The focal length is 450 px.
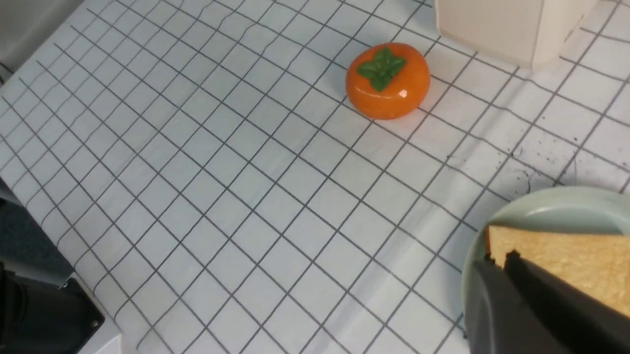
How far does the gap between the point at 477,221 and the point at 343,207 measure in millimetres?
134

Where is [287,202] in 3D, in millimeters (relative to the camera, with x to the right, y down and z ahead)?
(-41, 19, 494)

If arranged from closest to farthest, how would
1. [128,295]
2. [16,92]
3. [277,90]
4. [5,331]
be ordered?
[5,331], [128,295], [277,90], [16,92]

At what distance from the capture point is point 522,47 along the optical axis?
41.5 centimetres

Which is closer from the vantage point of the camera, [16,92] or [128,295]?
[128,295]

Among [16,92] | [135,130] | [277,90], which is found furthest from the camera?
[16,92]

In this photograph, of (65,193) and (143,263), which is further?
(65,193)

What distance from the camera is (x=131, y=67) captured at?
26.17 inches

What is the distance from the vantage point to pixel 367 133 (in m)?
0.50

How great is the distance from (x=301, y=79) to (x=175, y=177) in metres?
0.20

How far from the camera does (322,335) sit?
425 mm

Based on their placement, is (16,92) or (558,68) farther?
(16,92)

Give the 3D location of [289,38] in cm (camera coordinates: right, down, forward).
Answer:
(-4.7, -19.3, 58.9)

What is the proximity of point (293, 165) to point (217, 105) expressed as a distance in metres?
0.15

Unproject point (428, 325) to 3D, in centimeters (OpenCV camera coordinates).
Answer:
(9.3, 12.6, 40.1)

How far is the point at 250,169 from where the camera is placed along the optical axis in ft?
1.73

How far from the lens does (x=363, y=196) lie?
1.540 feet

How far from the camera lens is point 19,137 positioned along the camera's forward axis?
2.222ft

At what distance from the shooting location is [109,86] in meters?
0.66

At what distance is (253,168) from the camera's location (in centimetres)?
52.6

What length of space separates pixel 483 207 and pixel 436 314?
110 mm

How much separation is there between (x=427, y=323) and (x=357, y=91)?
236 millimetres

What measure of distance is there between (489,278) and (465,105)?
40.7cm
